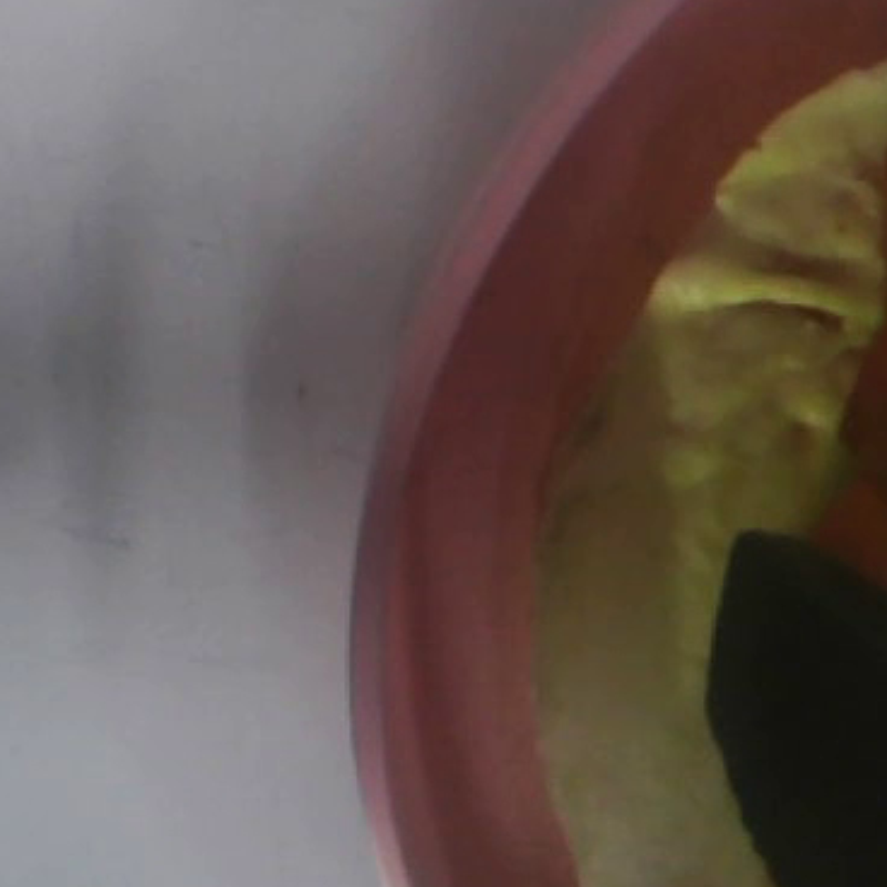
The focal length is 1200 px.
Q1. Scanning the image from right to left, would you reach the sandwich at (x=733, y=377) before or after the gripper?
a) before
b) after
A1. a)

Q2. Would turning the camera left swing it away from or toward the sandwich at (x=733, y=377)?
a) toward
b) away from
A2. b)

